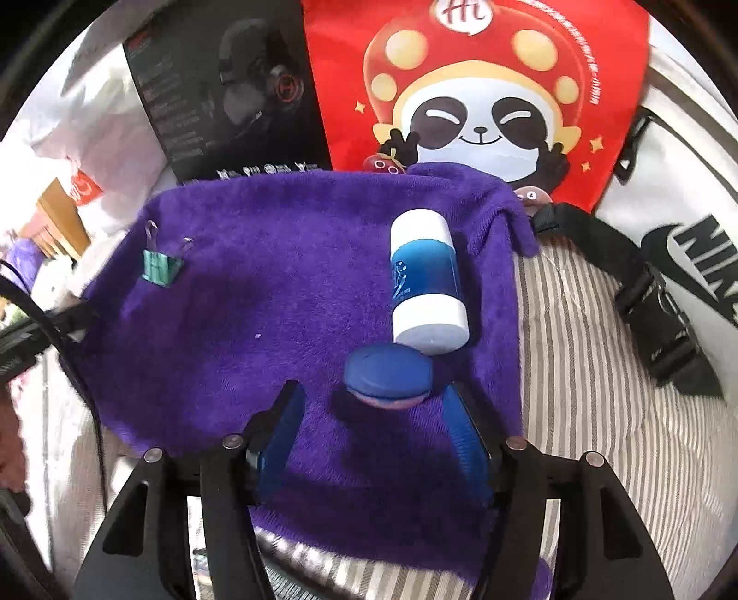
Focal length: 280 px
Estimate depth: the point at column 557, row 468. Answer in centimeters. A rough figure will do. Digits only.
6
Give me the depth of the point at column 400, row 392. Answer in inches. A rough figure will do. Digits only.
4
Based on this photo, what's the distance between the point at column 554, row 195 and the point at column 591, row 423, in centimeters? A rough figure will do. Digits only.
17
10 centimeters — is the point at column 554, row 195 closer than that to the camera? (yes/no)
No.
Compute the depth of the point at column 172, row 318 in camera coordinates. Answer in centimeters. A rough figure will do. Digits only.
17
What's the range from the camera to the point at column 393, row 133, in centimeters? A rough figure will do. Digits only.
17
